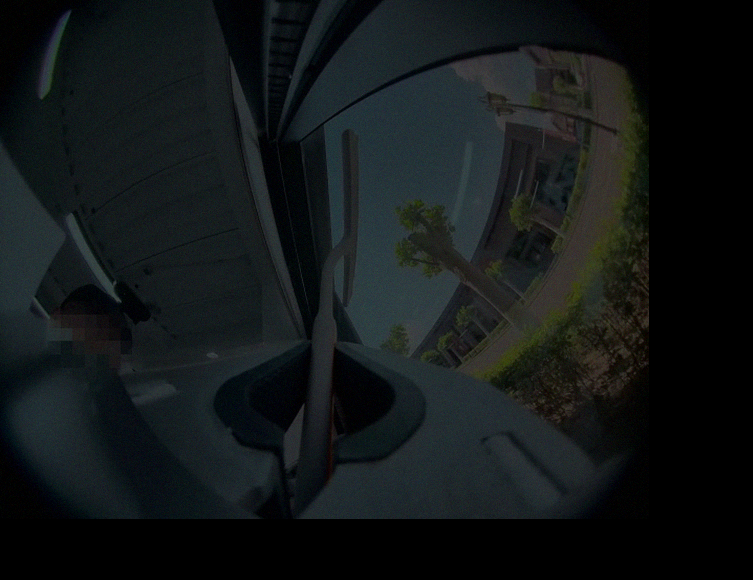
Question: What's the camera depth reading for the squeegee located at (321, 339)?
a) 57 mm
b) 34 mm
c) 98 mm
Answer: c

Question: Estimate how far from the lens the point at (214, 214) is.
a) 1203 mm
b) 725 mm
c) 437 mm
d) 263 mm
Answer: a

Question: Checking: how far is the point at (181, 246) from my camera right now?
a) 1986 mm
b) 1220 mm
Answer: b

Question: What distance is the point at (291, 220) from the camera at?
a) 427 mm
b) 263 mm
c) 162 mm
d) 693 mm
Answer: a

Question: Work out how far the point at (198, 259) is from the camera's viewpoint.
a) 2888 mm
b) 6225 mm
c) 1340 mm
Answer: c

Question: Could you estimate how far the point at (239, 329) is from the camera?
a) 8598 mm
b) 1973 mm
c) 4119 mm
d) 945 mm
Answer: b

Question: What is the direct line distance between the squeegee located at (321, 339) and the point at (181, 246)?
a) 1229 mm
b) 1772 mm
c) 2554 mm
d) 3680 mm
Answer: b

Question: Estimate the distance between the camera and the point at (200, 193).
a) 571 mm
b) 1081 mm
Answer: b

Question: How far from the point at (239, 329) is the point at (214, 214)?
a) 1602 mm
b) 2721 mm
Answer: a

